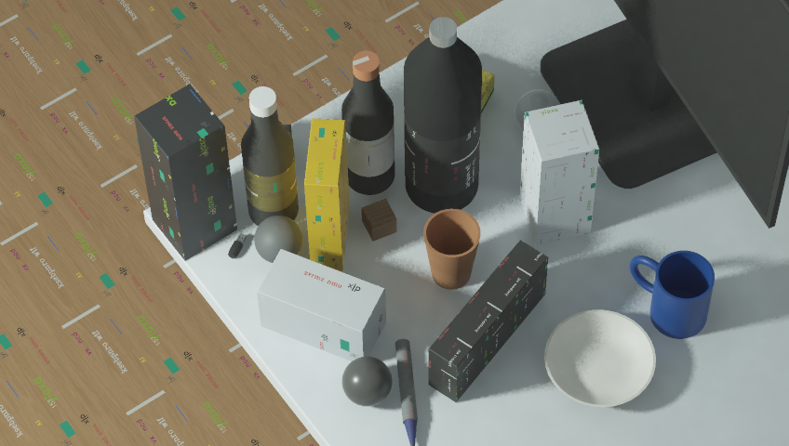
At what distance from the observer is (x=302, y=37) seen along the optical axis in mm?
3976

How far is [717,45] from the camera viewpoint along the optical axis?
270.4 centimetres

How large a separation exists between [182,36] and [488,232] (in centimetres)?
118.3

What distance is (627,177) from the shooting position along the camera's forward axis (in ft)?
9.71

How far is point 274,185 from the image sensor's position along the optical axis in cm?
285.5

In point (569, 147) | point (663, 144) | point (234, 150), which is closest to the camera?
point (569, 147)

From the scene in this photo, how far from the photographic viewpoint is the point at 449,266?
2.83 m

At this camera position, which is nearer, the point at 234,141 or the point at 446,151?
the point at 446,151

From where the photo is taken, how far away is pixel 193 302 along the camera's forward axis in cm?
371.8

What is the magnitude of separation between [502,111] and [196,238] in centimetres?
41.5

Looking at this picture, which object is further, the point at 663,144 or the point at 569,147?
the point at 663,144

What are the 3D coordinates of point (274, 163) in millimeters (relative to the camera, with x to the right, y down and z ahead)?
(-136, -67, 2819)

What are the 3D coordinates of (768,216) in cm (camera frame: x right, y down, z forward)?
(41.6, -0.8, 276.6)

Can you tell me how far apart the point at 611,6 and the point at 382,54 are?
2.951ft

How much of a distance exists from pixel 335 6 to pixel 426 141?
122.2 centimetres

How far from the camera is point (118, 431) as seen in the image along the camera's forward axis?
11.825 ft

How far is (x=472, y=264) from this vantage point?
2.86m
